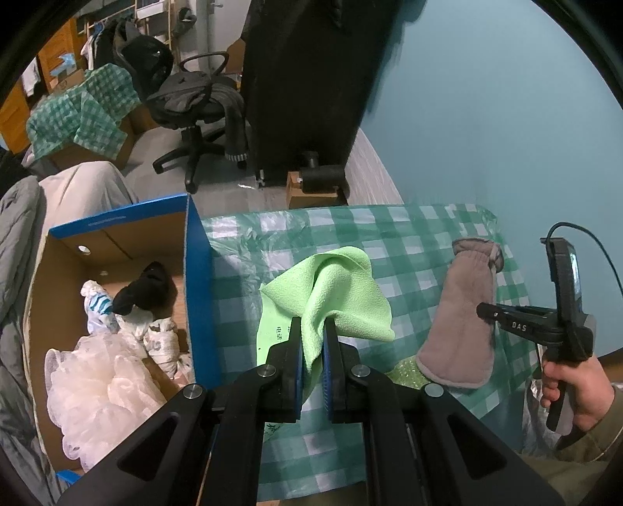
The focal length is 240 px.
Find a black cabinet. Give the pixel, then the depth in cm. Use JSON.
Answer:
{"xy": [308, 78], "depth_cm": 70.4}

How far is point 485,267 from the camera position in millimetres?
270

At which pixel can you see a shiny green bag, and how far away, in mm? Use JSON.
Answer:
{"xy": [405, 370], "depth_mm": 266}

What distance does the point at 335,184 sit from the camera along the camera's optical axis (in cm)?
115.0

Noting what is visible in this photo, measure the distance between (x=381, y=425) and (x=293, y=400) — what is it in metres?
0.03

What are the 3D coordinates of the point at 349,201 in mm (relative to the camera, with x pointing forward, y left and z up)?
(1250, -217, 328)

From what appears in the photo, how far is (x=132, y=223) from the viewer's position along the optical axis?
213mm

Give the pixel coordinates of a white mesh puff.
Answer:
(97, 385)

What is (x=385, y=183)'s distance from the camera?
2.922 feet

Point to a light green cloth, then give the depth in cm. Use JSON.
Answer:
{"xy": [343, 296], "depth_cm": 14.0}

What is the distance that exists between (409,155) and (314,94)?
0.45m

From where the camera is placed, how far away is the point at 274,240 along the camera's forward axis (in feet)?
1.07

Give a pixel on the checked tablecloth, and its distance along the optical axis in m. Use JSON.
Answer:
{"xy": [409, 234], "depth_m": 0.368}

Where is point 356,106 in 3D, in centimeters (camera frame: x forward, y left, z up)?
(86.7, -20.5, 67.9)

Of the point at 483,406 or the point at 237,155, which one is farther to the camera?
the point at 237,155

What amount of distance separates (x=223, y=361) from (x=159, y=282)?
124mm

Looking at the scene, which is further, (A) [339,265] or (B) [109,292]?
(B) [109,292]

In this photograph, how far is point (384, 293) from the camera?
31.7cm

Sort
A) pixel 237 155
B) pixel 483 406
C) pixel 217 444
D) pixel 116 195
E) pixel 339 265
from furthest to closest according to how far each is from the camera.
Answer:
pixel 237 155, pixel 116 195, pixel 483 406, pixel 339 265, pixel 217 444

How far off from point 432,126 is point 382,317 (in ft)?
2.24

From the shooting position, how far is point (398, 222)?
1.231 feet

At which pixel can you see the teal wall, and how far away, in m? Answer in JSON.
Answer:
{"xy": [487, 117], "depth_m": 0.363}

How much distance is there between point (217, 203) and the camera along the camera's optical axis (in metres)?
1.18
